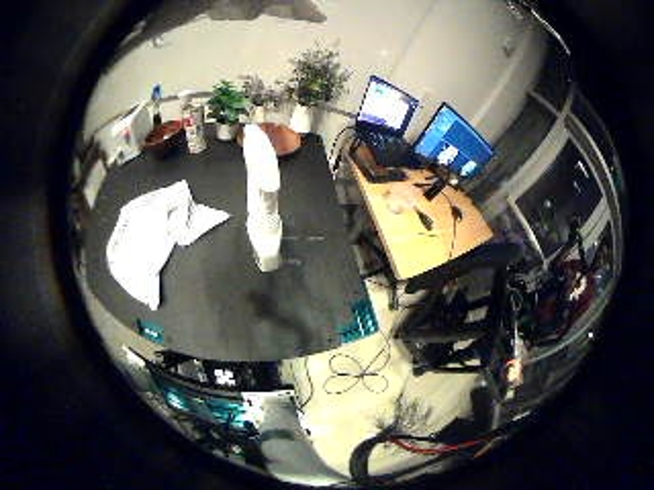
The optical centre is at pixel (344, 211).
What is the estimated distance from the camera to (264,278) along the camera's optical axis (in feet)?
0.957

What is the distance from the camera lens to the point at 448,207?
882 millimetres

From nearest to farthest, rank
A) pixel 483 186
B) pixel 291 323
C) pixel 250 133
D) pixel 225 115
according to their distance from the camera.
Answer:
1. pixel 250 133
2. pixel 291 323
3. pixel 225 115
4. pixel 483 186

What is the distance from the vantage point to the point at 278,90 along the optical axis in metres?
0.539

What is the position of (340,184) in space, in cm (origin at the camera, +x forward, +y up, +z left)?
(122.9, 17.6, 5.9)

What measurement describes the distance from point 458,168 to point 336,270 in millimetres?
1251

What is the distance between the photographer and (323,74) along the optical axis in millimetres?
452

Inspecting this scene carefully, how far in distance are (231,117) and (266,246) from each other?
0.486 m

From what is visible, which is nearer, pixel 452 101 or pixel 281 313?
pixel 281 313

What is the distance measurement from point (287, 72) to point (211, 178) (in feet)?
1.814

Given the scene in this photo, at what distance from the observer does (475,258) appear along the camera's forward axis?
699 millimetres

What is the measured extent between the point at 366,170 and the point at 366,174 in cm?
3.7

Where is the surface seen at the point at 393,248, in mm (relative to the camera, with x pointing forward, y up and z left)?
(497, -140, -154)

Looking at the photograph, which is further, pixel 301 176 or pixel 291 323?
pixel 301 176

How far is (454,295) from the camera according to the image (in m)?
1.093

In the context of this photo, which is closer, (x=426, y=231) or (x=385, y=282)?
(x=426, y=231)

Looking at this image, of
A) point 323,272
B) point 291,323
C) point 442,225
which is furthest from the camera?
point 442,225

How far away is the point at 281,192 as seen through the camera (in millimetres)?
454

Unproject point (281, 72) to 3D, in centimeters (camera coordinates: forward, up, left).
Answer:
(50.5, 59.8, 29.7)

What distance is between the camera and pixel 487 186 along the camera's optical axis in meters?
1.355

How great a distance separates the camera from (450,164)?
1.015 metres

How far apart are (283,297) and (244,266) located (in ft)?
0.361

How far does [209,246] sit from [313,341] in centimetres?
31.6
